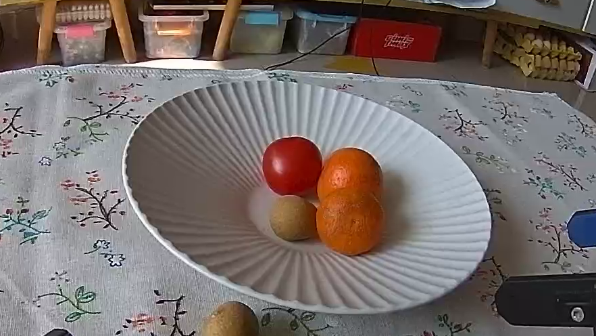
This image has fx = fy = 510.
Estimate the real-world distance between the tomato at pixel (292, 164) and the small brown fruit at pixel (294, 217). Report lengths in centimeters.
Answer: 4.0 centimeters
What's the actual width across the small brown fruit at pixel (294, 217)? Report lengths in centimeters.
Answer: 2.5 centimeters
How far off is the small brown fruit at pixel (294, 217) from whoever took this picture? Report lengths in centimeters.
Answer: 27.2 centimeters
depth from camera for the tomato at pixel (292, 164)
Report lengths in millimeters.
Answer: 296 millimeters
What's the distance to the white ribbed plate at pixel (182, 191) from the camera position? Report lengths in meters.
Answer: 0.273 meters
